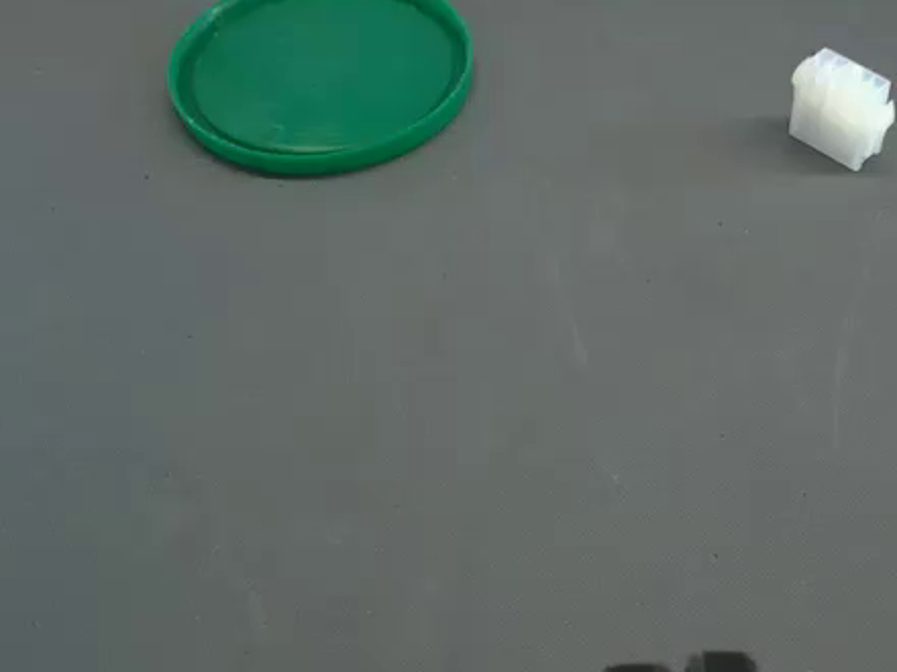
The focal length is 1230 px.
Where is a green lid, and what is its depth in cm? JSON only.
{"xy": [314, 70], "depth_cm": 36.9}
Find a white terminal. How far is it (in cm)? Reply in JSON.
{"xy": [845, 110], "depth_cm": 33.9}
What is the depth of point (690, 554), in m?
0.276
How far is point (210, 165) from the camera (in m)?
0.349
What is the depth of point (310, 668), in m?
0.260
